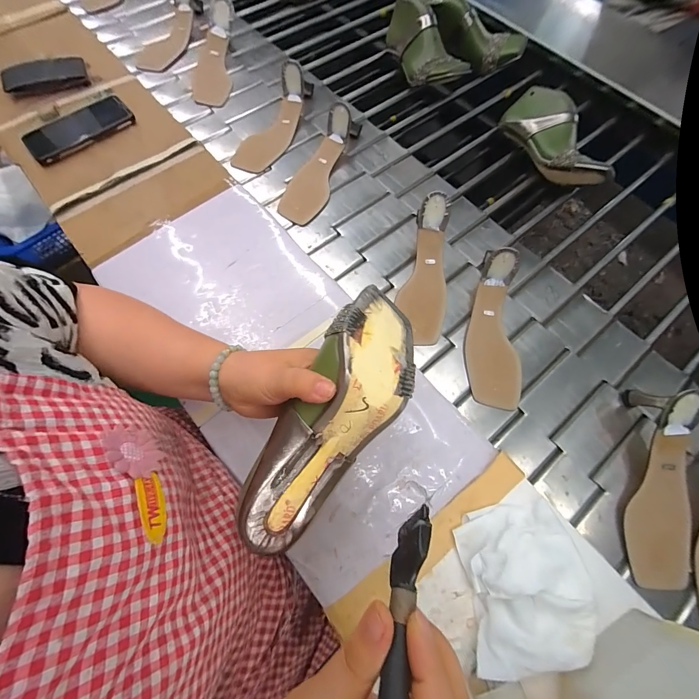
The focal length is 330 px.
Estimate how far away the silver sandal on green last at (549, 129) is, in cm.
59.4
